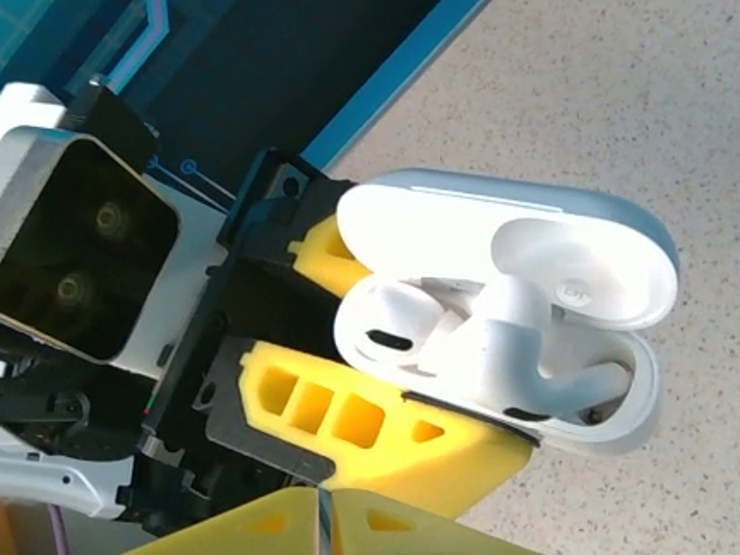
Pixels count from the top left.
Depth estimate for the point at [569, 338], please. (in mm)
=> It's roughly 126mm from the lens.
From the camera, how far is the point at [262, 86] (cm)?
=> Looks like 70.1cm.
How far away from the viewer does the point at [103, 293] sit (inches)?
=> Depth: 6.0in.
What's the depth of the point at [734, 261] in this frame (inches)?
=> The point at [734, 261] sits about 17.4in away.
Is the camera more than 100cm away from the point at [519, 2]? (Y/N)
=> N
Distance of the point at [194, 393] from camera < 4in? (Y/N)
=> N
